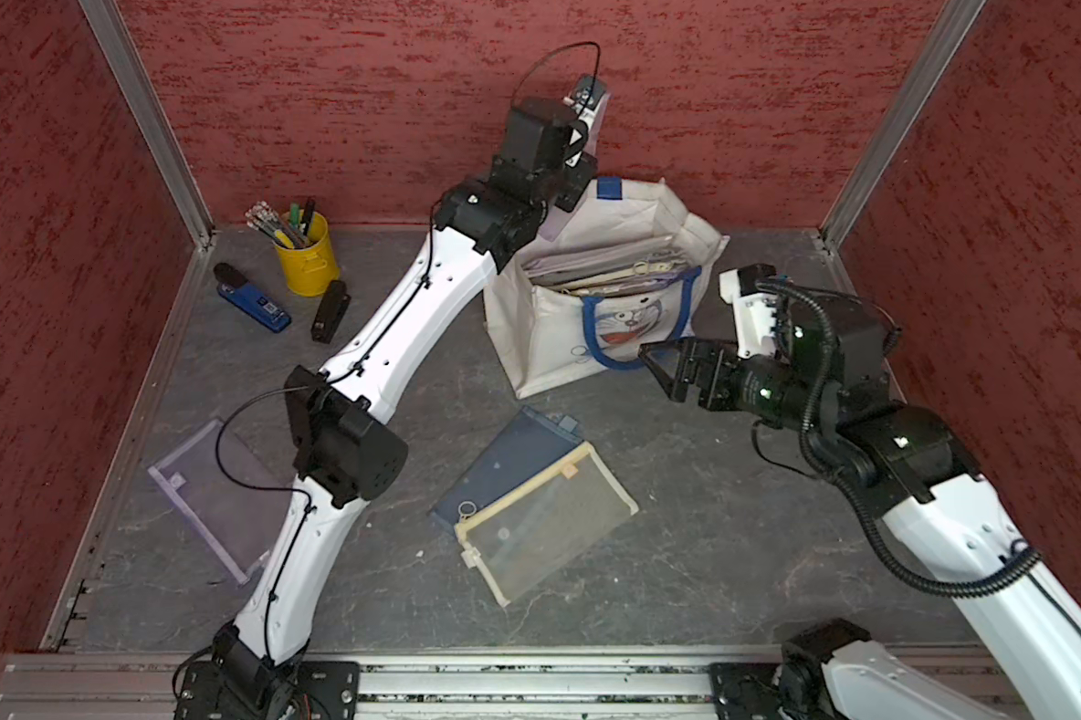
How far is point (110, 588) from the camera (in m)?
0.832
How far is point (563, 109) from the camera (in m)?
0.641
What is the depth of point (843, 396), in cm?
53.1
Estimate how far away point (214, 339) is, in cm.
107.7
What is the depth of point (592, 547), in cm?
86.5
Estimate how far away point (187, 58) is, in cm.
99.9
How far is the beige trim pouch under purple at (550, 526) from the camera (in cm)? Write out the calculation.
Real size ≈ 22.2 cm
Opposite edges: (480, 570), (620, 482)
Apparent size = √((620 - 480)² + (570 - 482)²) = 165 px
Focal length ≈ 660 px
Depth = focal length × real size / apparent size = 660 × 22.2 / 165 = 88.8 cm
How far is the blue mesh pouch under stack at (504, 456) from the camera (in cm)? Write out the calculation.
Real size ≈ 22.7 cm
Opposite edges: (437, 496), (571, 415)
Apparent size = √((571 - 437)² + (496 - 415)²) = 157 px
Depth = focal length × real size / apparent size = 660 × 22.7 / 157 = 95.4 cm
